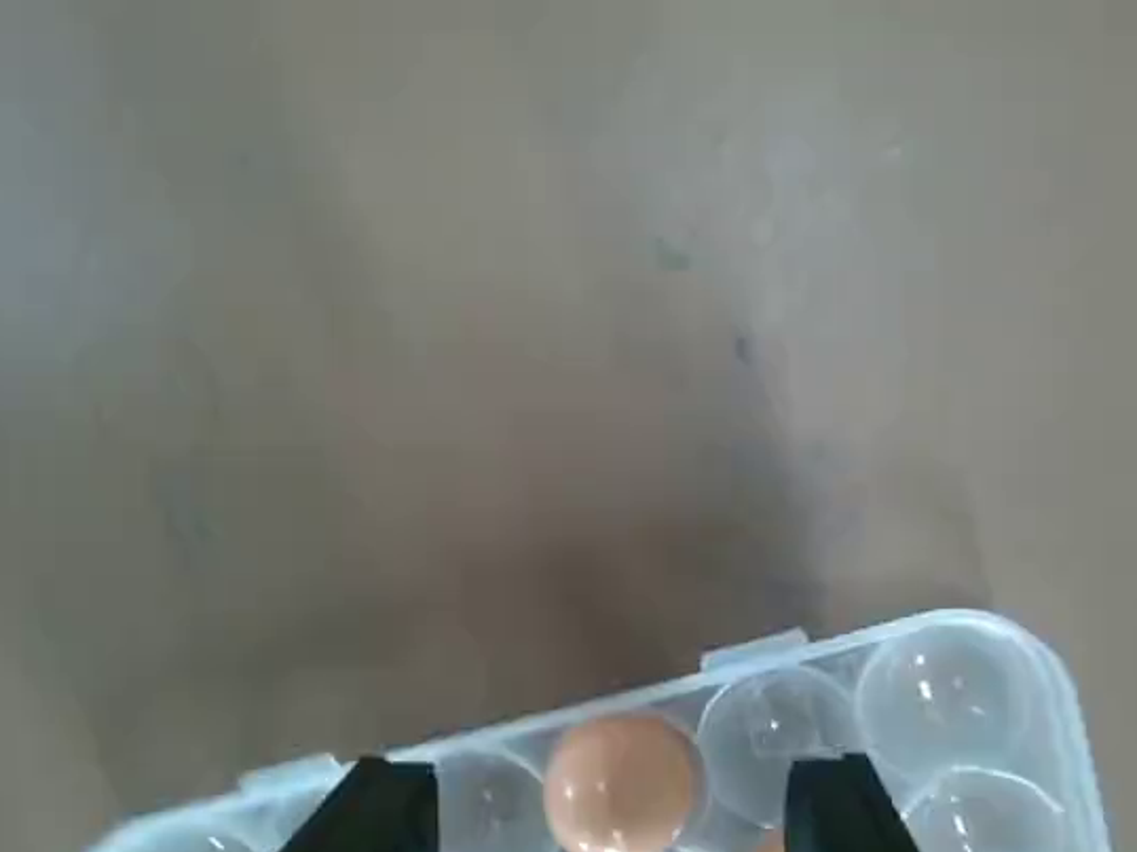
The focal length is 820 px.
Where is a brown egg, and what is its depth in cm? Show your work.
Pixel: (618, 791)
Edges: (544, 791), (694, 791)
Apparent size = 694 − 544 = 150 px
Real size ≈ 4.2 cm
Distance = focal length × real size / apparent size = 820 × 4.2 / 150 = 23.0 cm
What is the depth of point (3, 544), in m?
0.272
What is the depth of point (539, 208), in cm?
24.5
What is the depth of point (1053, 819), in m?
0.239
